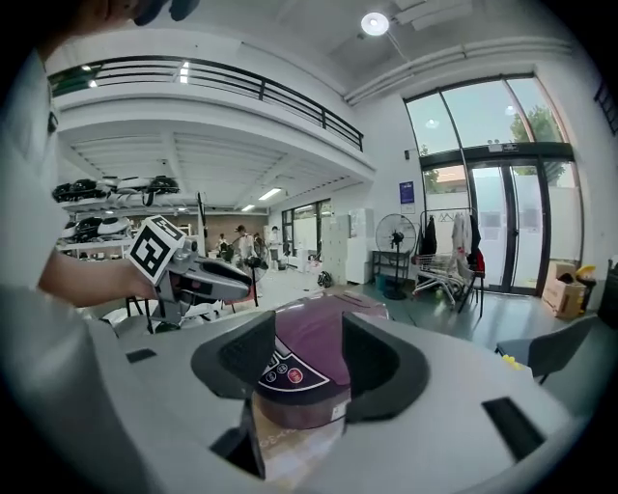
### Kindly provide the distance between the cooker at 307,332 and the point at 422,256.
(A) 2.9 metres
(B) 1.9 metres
(A) 2.9 metres

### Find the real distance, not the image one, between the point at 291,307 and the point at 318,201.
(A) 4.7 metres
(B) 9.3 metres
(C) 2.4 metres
(A) 4.7 metres

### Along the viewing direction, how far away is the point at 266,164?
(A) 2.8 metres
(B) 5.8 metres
(A) 2.8 metres

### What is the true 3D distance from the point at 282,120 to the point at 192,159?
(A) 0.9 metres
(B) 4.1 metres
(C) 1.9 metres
(C) 1.9 metres

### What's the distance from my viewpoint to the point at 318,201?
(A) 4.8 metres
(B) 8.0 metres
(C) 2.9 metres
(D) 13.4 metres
(A) 4.8 metres

